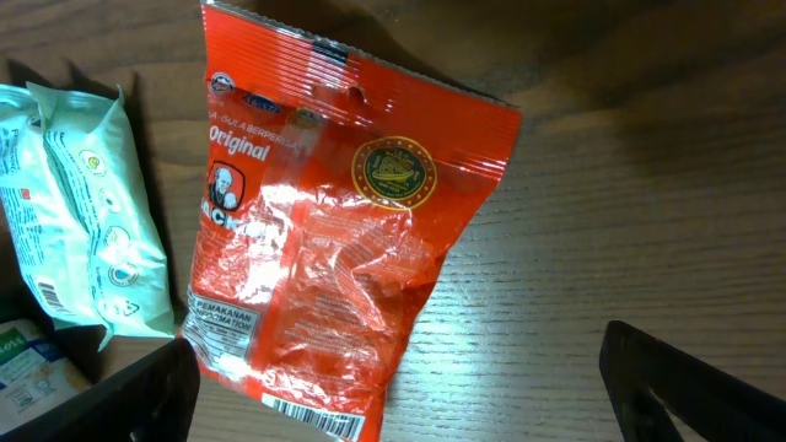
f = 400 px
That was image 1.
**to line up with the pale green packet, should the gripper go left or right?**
left

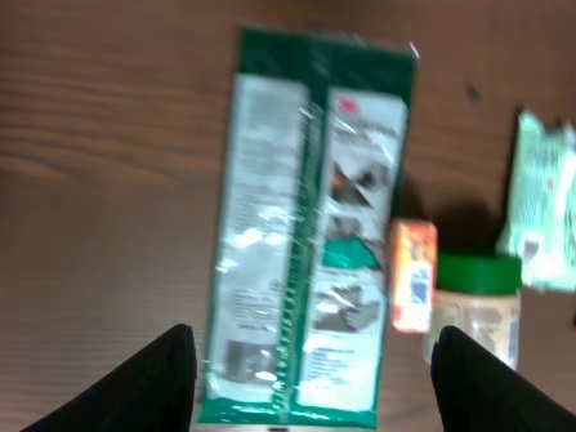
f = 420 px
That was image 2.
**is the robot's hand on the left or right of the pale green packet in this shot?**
left

